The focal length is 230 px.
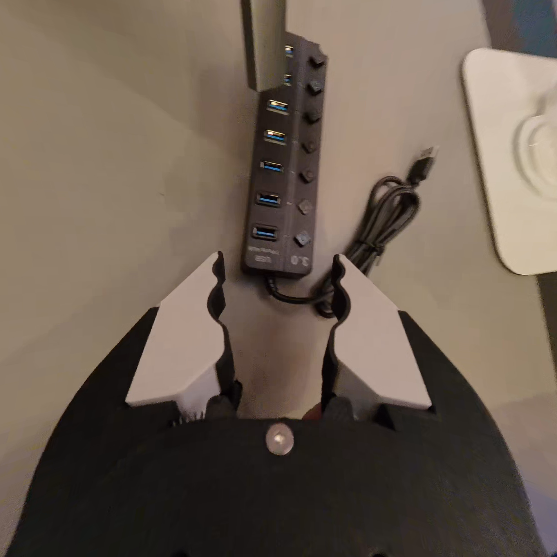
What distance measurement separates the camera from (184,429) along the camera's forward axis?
0.167 ft

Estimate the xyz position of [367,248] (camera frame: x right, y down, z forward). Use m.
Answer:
(0.065, -0.022, 0.171)

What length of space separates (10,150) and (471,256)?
0.34m

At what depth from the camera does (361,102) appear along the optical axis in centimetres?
19.9

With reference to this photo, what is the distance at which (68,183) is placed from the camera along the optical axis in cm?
14.4

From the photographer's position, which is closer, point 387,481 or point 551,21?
point 387,481

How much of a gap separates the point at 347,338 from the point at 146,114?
0.19 meters

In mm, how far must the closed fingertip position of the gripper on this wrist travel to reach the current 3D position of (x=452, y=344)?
167

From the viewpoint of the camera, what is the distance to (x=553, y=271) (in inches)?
9.06

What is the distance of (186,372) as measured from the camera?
6.7 cm

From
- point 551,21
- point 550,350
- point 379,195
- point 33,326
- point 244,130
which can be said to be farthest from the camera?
point 551,21

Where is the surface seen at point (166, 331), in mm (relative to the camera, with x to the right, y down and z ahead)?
(-38, 18, 80)

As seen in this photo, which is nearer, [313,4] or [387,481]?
[387,481]

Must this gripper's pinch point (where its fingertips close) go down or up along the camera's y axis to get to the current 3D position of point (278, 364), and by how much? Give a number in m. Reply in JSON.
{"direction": "down", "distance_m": 0.074}

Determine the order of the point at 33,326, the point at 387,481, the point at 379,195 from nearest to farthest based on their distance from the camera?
the point at 387,481, the point at 33,326, the point at 379,195

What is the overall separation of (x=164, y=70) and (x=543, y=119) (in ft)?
1.17

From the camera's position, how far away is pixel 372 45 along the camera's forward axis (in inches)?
8.17

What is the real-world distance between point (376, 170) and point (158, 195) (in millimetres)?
171

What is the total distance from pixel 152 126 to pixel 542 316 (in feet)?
1.21

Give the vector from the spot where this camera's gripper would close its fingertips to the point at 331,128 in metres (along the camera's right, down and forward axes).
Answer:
(0.042, -0.107, 0.038)

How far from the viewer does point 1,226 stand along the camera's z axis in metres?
0.13

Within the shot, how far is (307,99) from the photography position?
160 mm

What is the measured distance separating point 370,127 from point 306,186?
101 mm

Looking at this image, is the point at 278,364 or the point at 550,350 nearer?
the point at 278,364

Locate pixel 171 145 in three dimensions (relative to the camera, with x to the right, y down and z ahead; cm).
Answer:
(-7.4, -9.1, 16.1)

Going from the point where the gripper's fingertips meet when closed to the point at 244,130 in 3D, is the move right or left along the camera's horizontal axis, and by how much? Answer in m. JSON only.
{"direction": "left", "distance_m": 0.026}

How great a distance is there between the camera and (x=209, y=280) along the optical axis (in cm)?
10.6
